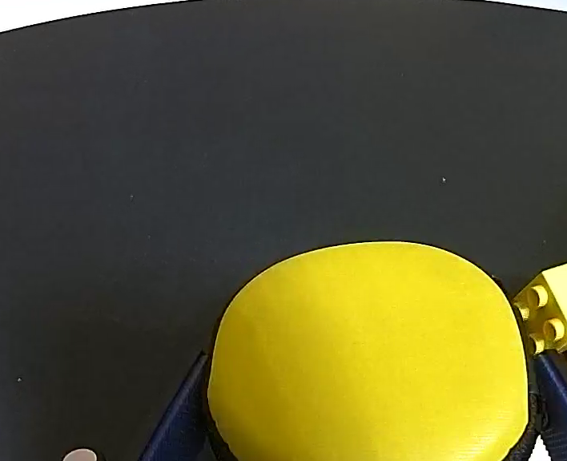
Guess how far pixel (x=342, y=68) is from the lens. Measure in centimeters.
28.4
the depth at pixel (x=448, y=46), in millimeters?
315
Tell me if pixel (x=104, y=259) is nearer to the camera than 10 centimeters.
no
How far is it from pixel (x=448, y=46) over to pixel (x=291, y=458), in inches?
12.2
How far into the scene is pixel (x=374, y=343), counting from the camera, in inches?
3.9
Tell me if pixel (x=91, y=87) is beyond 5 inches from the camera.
yes
